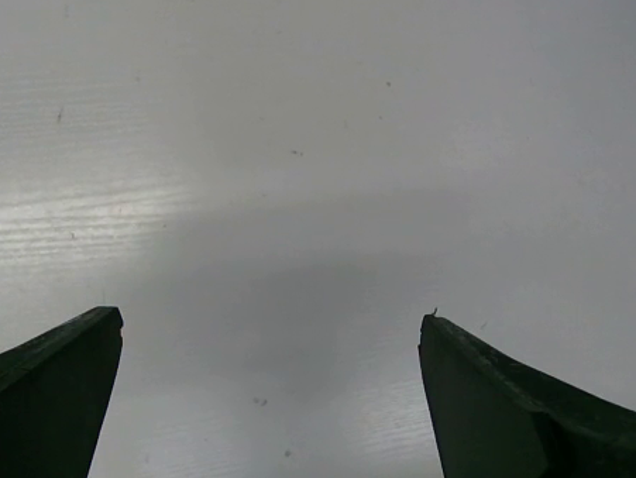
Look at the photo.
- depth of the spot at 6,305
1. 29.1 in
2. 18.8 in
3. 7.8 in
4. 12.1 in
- 4. 12.1 in
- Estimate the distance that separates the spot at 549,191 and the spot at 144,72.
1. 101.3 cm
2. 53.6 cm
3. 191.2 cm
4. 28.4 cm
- 4. 28.4 cm
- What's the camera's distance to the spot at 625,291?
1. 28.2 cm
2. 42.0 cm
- 2. 42.0 cm
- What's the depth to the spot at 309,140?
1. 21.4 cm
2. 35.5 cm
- 2. 35.5 cm
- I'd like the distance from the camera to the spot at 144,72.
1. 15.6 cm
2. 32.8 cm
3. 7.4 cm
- 2. 32.8 cm
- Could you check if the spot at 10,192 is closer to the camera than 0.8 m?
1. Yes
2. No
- 1. Yes
